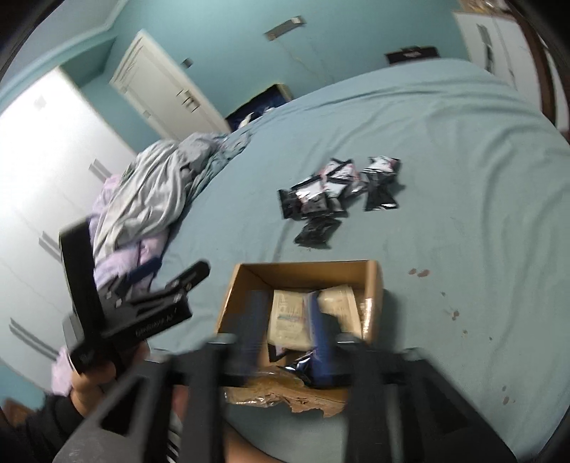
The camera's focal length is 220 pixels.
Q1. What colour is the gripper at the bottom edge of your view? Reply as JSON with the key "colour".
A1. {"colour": "black"}

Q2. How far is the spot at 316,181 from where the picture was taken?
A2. Around 37.5cm

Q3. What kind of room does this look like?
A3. It looks like a bedroom, with a large bed taking up most of the view.

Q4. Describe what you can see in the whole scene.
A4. An open brown cardboard box with some packages inside sits on a bed covered with a pale blue-green sheet, and a group of small, shiny dark and patterned items lies beyond it. A hand holding a black device comes in from the left, and a blurry dark gripper is at the bottom. Rumpled bedding, white doors and a teal wall are in the background.

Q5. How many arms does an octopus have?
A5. Eight

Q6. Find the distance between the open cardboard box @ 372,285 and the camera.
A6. Around 19.8cm

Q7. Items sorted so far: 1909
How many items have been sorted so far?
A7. 1909 items

